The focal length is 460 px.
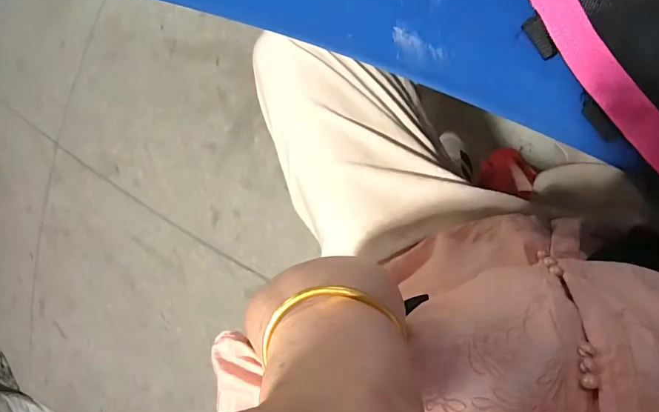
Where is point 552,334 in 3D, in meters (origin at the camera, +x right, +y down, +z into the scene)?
(0.126, 0.076, 0.233)

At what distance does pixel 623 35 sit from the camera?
284mm

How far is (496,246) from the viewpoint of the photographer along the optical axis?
1.311 ft

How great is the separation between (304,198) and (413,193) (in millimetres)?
127

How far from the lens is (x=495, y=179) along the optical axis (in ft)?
2.973

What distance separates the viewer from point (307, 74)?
496 millimetres

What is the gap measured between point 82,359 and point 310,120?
1493 millimetres

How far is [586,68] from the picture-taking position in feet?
0.962

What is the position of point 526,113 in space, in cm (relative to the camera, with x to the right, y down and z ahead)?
(15.0, -7.1, 32.3)

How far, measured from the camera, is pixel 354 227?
0.485 metres

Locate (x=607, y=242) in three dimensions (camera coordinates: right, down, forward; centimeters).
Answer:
(26.1, 3.7, 37.4)

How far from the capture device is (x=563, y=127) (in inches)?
12.41

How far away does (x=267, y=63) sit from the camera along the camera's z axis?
0.522m

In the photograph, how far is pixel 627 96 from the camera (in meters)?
0.287
